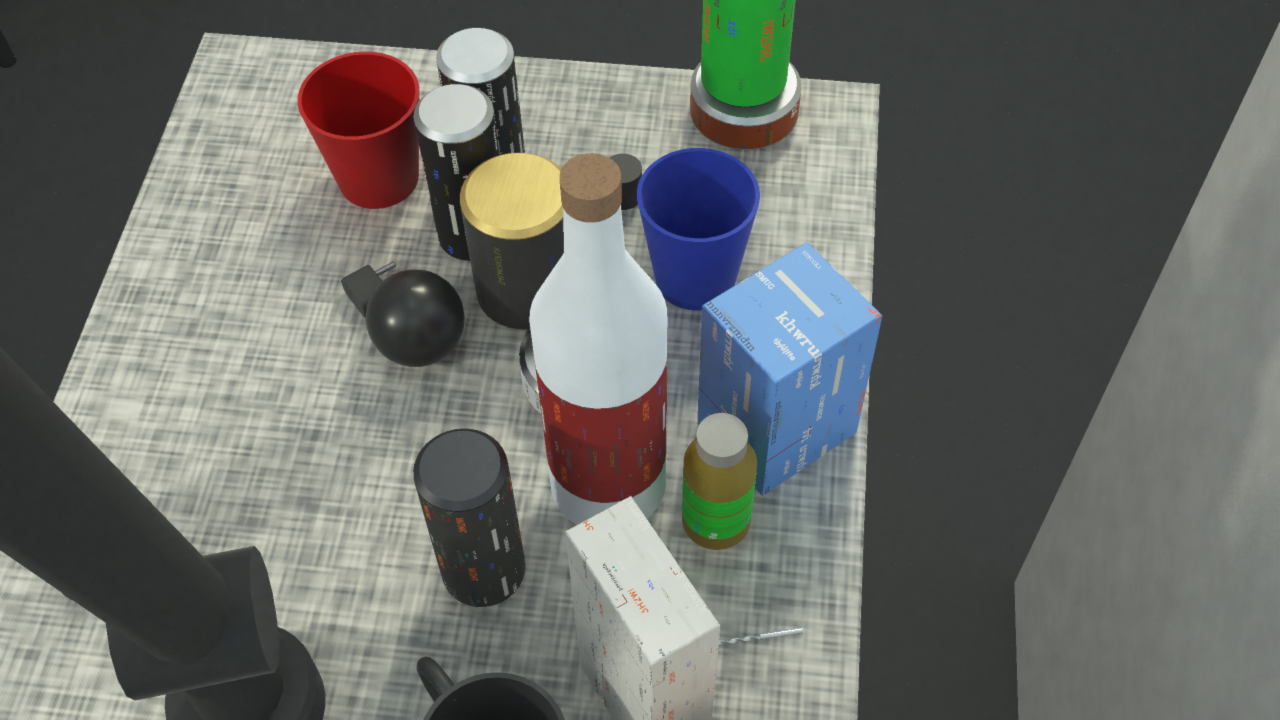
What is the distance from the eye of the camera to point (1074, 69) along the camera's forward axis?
7.790ft

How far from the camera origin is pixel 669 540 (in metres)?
0.923

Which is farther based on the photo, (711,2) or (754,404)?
(711,2)

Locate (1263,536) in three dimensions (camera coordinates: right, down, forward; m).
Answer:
(0.434, 0.123, 1.002)

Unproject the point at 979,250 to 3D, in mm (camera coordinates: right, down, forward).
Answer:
(510, -165, 2165)

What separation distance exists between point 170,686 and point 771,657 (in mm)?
350

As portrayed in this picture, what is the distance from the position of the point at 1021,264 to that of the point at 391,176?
1.331 meters

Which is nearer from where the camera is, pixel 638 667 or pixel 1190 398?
pixel 638 667

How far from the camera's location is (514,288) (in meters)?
0.971

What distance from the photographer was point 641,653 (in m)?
0.696

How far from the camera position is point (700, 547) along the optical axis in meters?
0.920

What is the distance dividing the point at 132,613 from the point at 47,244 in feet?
5.678

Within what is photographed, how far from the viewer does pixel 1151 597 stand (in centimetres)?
125.3

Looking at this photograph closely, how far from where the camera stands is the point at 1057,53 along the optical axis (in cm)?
239.6

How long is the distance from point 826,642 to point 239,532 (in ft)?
1.249

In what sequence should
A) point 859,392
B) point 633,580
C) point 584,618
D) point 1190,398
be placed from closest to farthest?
point 633,580 → point 584,618 → point 859,392 → point 1190,398

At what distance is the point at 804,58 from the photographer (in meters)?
2.396

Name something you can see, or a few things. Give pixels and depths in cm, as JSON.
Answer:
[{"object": "box", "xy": [640, 620], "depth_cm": 69.9}, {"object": "can", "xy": [471, 516], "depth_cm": 79.7}]
